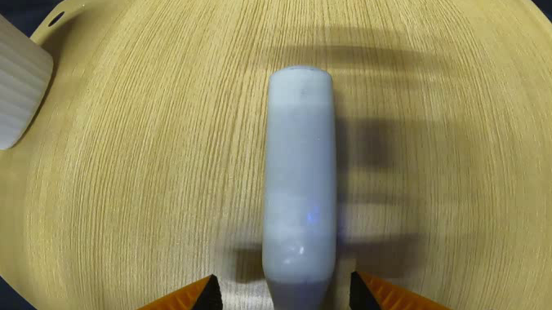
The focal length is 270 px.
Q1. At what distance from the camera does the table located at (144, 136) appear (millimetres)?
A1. 187 mm

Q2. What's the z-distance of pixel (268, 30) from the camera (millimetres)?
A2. 199 mm

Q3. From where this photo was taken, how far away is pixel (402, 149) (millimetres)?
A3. 153 mm

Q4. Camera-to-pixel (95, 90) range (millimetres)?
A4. 216 mm

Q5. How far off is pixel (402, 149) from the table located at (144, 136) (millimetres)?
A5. 188 mm

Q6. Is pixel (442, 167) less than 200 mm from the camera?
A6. yes

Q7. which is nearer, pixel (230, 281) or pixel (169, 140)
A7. pixel (230, 281)

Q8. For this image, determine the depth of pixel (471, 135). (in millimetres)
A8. 146 mm

